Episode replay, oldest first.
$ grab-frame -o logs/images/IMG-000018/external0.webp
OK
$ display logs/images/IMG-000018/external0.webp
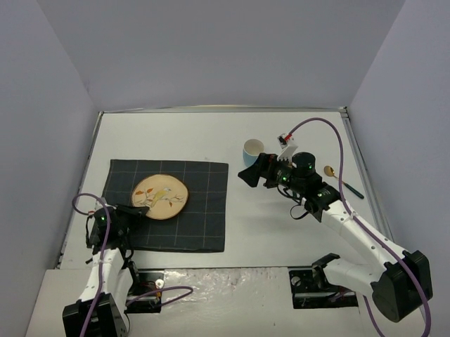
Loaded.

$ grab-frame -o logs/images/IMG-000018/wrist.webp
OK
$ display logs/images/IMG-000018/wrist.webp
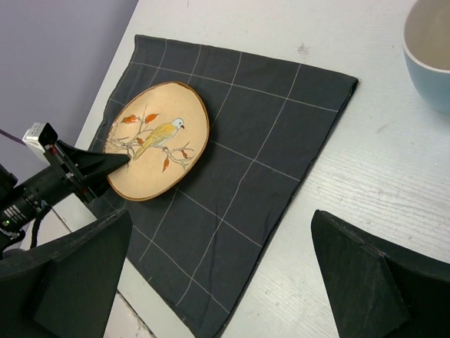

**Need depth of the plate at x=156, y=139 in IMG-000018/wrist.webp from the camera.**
49 cm

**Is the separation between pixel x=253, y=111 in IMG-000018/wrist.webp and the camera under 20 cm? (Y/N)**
N

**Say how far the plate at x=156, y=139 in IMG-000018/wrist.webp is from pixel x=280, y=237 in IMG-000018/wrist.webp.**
26 cm

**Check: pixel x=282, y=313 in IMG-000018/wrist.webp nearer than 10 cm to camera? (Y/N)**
N

